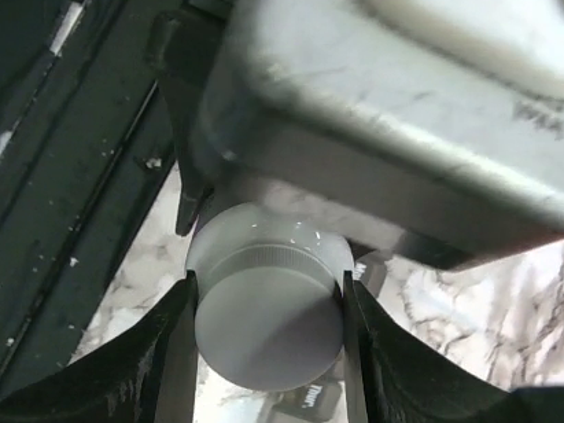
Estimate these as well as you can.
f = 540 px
### am i right that the surface at x=291, y=368 is further from camera than the surface at x=519, y=312
(Y/N)
N.

### how far away is the surface at x=54, y=69 from the surface at x=519, y=312
Use inches.
14.6

### Is the separation between the surface at x=212, y=194 and the camera under 3.5 inches? (Y/N)
N.

